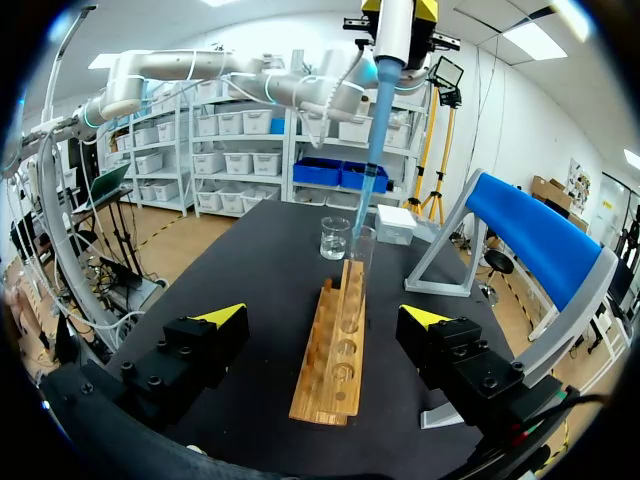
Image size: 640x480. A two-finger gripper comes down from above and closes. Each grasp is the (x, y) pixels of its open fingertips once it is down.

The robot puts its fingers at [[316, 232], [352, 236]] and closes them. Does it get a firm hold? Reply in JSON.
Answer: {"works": true}

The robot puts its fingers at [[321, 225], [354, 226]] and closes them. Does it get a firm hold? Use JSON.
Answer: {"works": false, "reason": "slips"}

